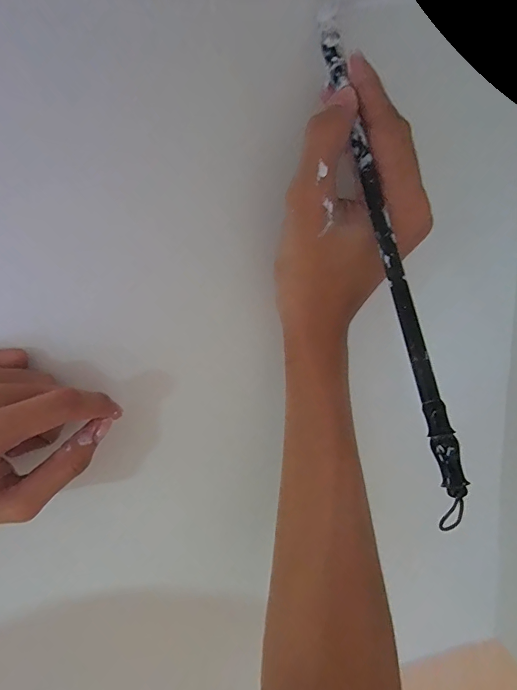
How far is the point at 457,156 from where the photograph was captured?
0.295 meters

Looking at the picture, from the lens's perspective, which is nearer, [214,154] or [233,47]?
[233,47]

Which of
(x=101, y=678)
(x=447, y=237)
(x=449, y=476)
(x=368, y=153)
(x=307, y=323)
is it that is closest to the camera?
(x=449, y=476)

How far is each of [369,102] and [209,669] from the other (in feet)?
1.482

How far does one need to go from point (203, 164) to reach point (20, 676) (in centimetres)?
44.3

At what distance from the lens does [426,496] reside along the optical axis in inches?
13.90

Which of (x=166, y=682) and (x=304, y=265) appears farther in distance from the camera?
(x=166, y=682)

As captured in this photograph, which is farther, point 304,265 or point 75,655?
point 75,655

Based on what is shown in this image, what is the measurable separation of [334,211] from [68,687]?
44.0 cm

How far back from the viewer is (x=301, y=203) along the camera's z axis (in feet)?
0.619

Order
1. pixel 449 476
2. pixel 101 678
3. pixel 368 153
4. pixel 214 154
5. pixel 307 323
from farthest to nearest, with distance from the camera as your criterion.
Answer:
pixel 101 678 > pixel 214 154 > pixel 307 323 > pixel 368 153 > pixel 449 476

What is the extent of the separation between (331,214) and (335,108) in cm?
4.9

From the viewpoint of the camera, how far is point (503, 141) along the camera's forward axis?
0.918ft

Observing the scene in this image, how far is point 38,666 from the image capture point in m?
0.330

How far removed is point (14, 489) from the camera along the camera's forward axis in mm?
201

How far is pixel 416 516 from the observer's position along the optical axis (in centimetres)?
35.5

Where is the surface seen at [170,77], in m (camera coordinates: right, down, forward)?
(-0.056, -0.170, 0.243)

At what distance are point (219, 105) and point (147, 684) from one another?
1.562ft

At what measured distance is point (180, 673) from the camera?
347mm

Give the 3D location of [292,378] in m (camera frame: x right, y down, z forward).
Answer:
(0.020, 0.020, 0.225)

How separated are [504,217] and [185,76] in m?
0.246

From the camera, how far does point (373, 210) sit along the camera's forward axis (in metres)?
0.180

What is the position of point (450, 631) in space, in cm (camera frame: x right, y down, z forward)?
(17.6, 26.2, 35.1)
